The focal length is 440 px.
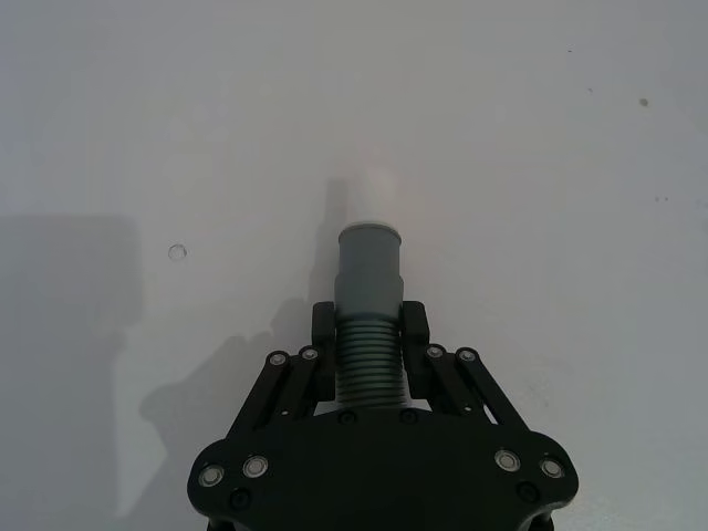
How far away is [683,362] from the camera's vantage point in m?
0.17

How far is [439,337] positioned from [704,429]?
109 millimetres

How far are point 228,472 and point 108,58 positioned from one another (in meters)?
0.17

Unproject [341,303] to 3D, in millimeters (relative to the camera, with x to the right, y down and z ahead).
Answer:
(-4, 13, 163)

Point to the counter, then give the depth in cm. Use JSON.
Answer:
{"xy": [553, 166], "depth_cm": 19.6}

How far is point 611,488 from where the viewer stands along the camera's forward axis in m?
0.15

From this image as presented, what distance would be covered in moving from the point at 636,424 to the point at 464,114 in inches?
5.65

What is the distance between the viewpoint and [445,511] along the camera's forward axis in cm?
9.2

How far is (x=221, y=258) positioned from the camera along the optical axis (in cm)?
15.8

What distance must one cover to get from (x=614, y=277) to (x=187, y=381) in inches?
6.81

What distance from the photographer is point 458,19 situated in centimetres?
21.6

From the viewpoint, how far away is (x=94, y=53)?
17.4 centimetres

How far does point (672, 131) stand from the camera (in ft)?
0.73

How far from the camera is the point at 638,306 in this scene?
17.9 cm

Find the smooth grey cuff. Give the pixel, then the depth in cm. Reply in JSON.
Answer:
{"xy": [371, 271], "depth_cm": 16.5}

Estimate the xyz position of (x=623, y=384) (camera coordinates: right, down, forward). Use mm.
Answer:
(104, 45, 165)

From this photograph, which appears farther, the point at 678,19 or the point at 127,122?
the point at 678,19

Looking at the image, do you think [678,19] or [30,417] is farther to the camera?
[678,19]
